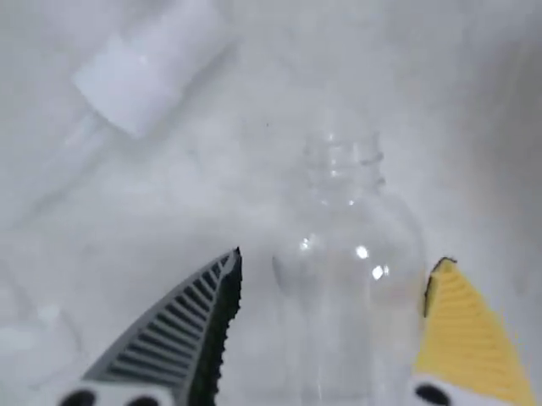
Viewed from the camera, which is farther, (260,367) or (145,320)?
(260,367)

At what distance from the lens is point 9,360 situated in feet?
0.543

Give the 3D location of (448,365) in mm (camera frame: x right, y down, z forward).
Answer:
(38, 35, 83)

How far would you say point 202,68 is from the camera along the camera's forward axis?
0.118 meters

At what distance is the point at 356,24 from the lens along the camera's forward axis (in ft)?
0.364

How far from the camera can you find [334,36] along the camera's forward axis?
0.112 m

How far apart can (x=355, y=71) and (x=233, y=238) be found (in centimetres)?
6.8

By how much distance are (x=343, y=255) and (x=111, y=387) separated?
0.078 meters

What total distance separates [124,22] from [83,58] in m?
0.018

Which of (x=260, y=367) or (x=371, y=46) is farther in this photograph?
(x=260, y=367)

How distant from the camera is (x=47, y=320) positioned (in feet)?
0.512

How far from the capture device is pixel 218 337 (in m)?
0.100

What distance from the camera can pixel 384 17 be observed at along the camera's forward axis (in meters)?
0.110

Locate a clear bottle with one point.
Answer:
(351, 255)

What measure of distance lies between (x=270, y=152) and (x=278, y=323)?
0.064m

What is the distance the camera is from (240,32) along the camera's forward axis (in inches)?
4.49

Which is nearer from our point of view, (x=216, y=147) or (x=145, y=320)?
(x=145, y=320)

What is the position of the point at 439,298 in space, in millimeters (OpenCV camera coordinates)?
(46, 26, 105)
